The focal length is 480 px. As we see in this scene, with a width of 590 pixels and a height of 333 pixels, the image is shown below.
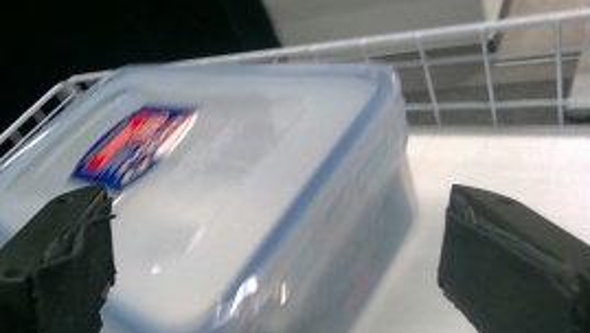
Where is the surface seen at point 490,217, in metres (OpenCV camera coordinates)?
(0.036, 0.010, 0.093)

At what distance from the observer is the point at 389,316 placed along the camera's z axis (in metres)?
0.382

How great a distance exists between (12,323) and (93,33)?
117.0 centimetres

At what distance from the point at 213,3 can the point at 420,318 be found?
1.132 metres

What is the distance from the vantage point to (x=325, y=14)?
1408 mm

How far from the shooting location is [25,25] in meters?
0.973

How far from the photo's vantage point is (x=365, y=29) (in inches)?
55.63

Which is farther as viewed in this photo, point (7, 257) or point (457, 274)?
point (457, 274)

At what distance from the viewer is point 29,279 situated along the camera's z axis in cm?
6.5

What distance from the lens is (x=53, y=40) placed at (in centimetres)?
102.5

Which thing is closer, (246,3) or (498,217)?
(498,217)

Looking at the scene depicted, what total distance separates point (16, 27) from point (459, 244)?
3.638 ft

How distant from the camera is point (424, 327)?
1.206 ft

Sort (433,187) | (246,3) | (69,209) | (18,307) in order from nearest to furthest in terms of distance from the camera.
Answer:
(18,307)
(69,209)
(433,187)
(246,3)

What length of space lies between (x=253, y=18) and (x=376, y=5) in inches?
13.36

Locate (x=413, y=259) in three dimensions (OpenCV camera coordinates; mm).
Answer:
(100, 80, 420)

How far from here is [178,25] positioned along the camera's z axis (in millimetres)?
1271

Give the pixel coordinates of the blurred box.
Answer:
[233, 198]
